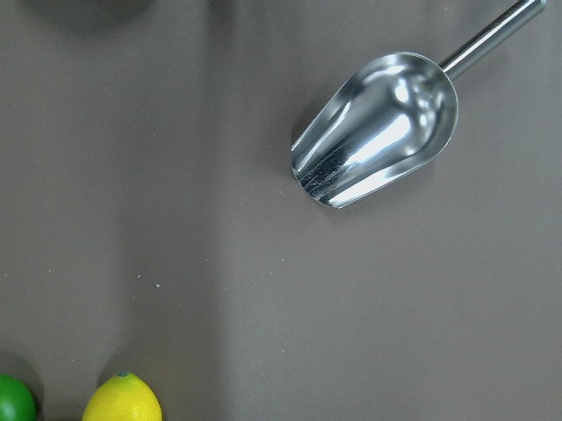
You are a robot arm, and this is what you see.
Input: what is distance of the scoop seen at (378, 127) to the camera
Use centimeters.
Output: 35.4
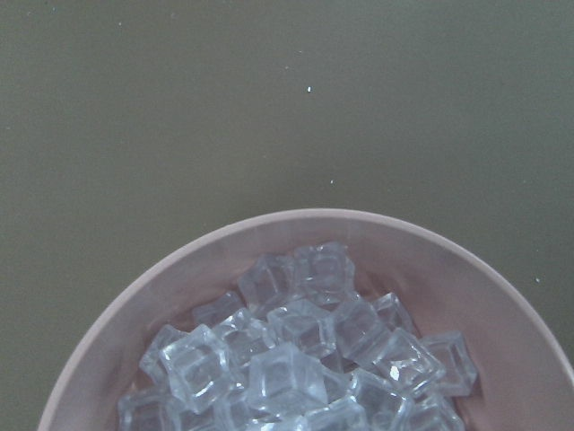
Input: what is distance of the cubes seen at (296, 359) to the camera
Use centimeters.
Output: 16.1
